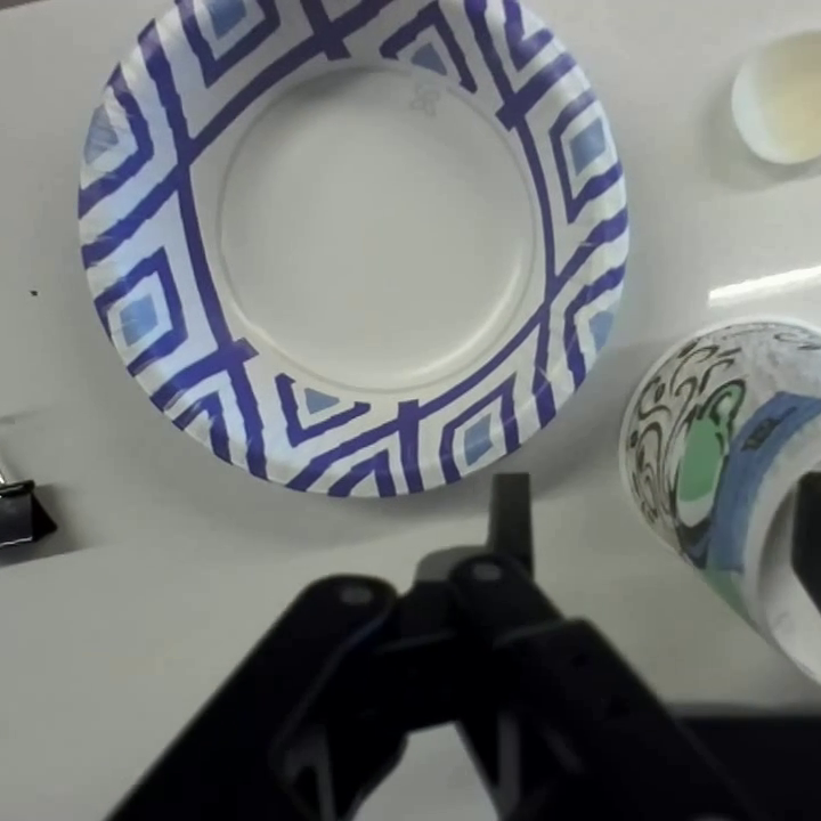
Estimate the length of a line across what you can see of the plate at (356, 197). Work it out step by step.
Actual size: about 14.9 cm
Opposite edges: (82, 248), (627, 248)
Size in the image = 627 - 82 = 545 px
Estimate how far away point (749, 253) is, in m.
0.268
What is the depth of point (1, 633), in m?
0.287
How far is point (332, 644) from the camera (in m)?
0.105
